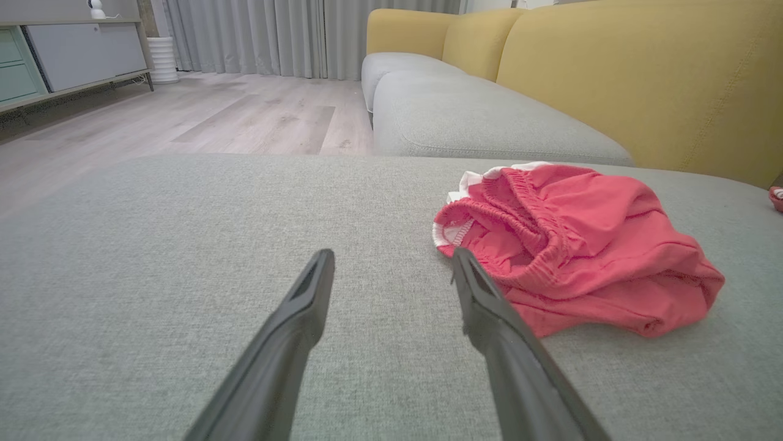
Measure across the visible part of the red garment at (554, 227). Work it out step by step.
Physical size ≈ 14.9 cm
Opposite edges: (490, 171), (670, 329)
Apparent size = √((670 - 490)² + (329 - 171)²) = 240 px
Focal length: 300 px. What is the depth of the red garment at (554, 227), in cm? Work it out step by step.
Depth = focal length · physical size / apparent size = 300 · 14.9 / 240 = 18.6 cm
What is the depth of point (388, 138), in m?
0.749
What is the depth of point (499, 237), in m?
0.207
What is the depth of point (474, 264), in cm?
9.6
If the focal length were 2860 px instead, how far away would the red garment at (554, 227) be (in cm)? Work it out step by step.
Depth = focal length · physical size / apparent size = 2860 · 14.9 / 240 = 177.6 cm
